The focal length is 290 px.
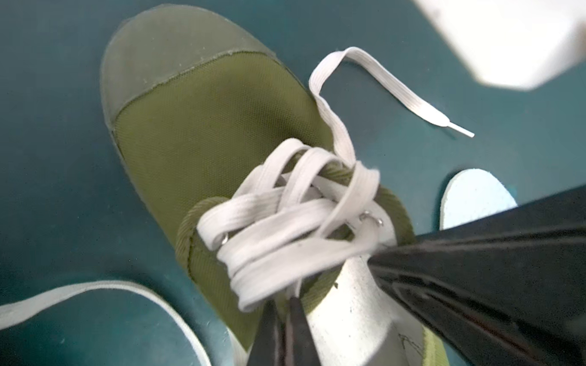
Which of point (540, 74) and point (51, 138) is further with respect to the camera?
point (540, 74)

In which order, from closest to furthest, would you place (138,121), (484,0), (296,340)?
(296,340)
(138,121)
(484,0)

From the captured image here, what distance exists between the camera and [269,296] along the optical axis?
3.41 inches

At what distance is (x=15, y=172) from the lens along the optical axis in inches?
5.53

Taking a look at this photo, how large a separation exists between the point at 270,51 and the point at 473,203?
0.171 m

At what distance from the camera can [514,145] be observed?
0.756 feet

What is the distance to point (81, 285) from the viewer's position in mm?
146

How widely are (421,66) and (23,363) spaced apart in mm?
285

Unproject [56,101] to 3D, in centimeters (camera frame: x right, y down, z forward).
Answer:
(-12.7, -4.1, 14.7)

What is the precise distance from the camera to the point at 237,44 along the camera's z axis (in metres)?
0.158

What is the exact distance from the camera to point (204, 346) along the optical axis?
161 millimetres

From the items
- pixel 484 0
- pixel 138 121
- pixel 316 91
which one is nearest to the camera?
pixel 138 121

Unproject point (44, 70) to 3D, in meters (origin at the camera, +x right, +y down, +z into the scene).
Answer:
(-0.134, -0.057, 0.146)

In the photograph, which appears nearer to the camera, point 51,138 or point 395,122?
point 51,138

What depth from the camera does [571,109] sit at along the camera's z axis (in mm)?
252

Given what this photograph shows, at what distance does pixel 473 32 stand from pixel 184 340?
0.286 meters

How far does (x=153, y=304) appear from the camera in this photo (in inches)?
6.09

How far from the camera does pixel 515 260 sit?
0.078 metres

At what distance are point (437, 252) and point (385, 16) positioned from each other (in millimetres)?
177

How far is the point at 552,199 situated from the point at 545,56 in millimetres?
242

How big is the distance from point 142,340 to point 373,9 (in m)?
0.243

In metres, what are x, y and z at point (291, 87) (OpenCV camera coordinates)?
(-0.001, -0.051, 0.159)

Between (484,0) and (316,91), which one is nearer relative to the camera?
(316,91)
